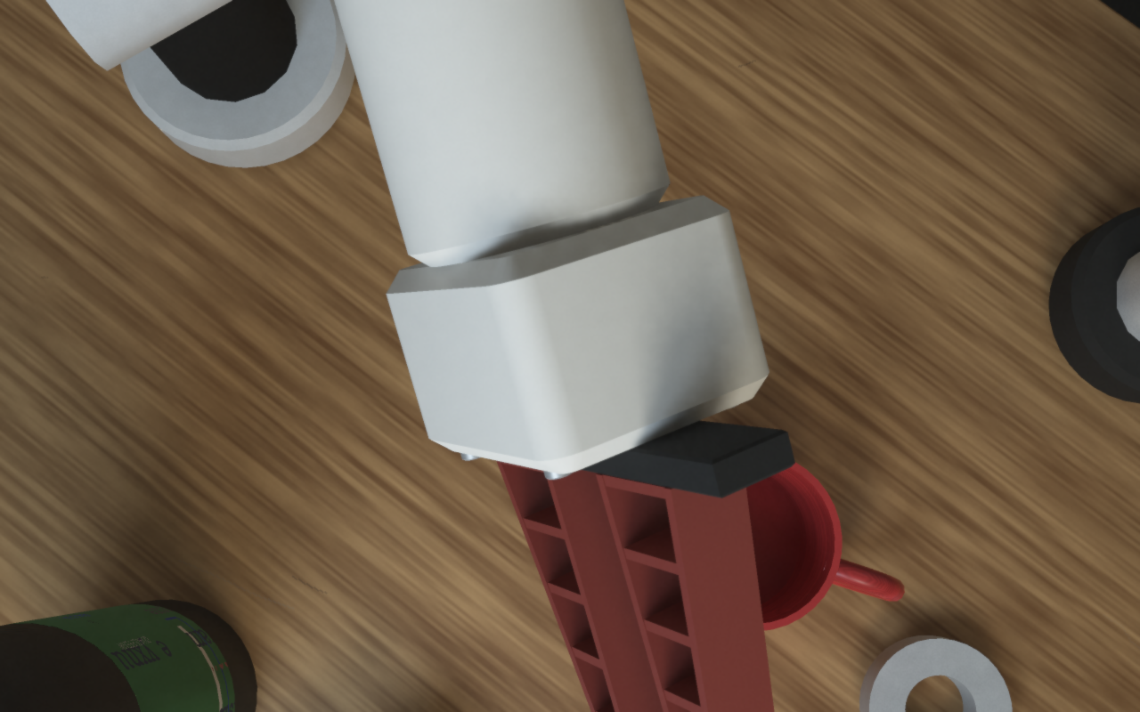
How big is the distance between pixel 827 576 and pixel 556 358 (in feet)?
1.136

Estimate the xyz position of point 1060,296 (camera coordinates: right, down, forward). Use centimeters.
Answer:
(23.0, -2.8, 58.9)

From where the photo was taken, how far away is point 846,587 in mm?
565

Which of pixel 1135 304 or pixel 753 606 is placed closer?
pixel 753 606

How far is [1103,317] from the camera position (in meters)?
0.571

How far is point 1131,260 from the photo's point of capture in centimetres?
56.9

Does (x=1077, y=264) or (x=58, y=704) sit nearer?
(x=58, y=704)

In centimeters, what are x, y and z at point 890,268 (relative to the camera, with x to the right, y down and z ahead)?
(15.5, -4.3, 60.9)

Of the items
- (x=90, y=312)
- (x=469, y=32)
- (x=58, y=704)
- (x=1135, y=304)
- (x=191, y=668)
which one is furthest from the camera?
(x=90, y=312)

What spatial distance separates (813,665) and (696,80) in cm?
28.7

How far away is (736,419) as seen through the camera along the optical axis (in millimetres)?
599

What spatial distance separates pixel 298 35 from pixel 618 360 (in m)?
0.440

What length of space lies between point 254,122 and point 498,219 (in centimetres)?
41.6

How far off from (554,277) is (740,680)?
0.076 metres

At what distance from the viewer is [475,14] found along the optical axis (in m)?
0.192

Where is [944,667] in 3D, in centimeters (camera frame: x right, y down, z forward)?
(16.8, 14.0, 56.4)

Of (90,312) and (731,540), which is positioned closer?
(731,540)

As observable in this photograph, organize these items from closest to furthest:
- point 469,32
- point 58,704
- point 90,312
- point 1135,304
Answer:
point 469,32, point 58,704, point 1135,304, point 90,312

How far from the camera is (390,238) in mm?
610

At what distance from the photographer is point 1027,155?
0.617m

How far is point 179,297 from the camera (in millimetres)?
606

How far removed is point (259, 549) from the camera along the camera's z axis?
1.934ft

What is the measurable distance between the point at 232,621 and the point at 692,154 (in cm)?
31.3
